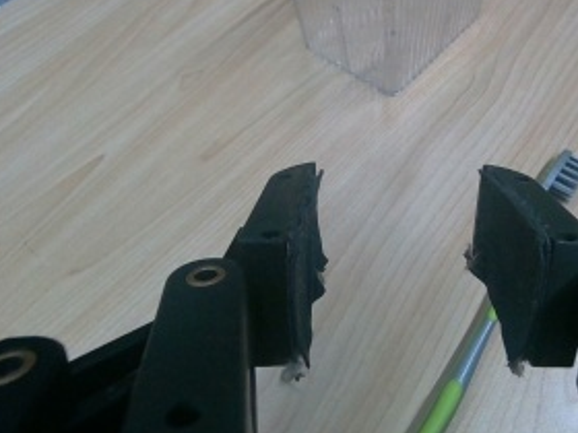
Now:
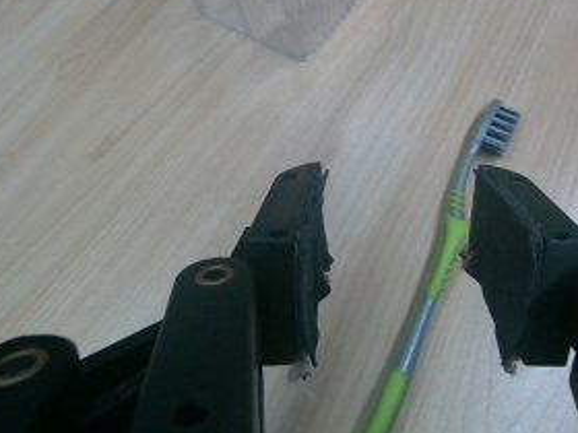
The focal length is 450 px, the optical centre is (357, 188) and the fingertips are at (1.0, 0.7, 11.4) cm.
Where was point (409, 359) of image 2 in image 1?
[466, 372]
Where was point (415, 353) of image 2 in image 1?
[472, 368]
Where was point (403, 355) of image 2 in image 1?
[460, 368]
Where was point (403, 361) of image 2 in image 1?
[460, 373]
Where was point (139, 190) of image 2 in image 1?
[238, 191]
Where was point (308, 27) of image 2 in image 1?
[399, 67]
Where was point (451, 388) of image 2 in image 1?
[501, 407]
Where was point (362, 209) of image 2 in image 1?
[433, 233]
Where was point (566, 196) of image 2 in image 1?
out of view
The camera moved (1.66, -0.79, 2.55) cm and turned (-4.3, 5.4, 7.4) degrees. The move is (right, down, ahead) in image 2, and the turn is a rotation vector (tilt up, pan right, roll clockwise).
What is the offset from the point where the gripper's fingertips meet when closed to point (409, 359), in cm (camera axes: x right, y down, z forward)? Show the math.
Same point in image 1: (466, 372)
Lens distortion: small
With the camera's turn undone = (466, 372) rotated by (4.3, -5.4, -7.4) degrees = (439, 319)
Shift in y = 319 - 359 = -40 px
Pixels from centre = 319 - 188 = 131 px
Depth = (focal length · move down - pixels from centre · move ahead) / shift = (450 · (-0.79) - 131 · 2.55) / (-40) = (-355.5 - 334.05) / (-40) = -689.55 / (-40) = 17.2 cm
Right of the camera = (x - centre x) · depth / focal length = (409 - 357) · 17.2 / 450 = 2.0 cm
Down from the camera = (y - centre y) · depth / focal length = (359 - 188) · 17.2 / 450 = 6.5 cm
Offset = (right, down, depth) - fingertips = (2.0, 6.5, 17.2) - (1.0, 0.7, 11.4) = (1.0, 5.8, 5.8) cm
Between the fingers? no
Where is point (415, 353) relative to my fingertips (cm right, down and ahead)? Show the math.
Same point in image 1: (472, 368)
Lens distortion: small
With the camera's turn undone = (472, 368) rotated by (4.3, -5.4, -7.4) degrees = (444, 314)
Shift in y = 314 - 353 = -39 px
Pixels from centre = 314 - 188 = 126 px
Depth = (focal length · move down - pixels from centre · move ahead) / shift = (450 · (-0.79) - 126 · 2.55) / (-39) = (-355.5 - 321.3) / (-39) = -676.8 / (-39) = 17.4 cm
Right of the camera = (x - centre x) · depth / focal length = (415 - 357) · 17.4 / 450 = 2.2 cm
Down from the camera = (y - centre y) · depth / focal length = (353 - 188) · 17.4 / 450 = 6.4 cm
Offset = (right, down, depth) - fingertips = (2.2, 6.4, 17.4) - (1.0, 0.7, 11.4) = (1.2, 5.7, 6.0) cm
Between the fingers? no
